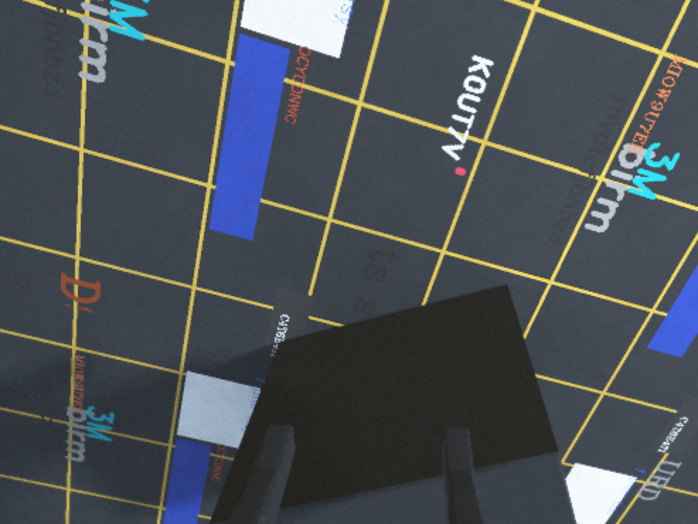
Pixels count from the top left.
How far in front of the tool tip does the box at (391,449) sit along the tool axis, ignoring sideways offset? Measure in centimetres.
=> 1.2 cm.
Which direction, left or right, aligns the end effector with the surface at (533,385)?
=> Right.
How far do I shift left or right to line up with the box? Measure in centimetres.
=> Right 0.5 cm.
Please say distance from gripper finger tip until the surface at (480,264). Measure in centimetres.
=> 9.4 cm.
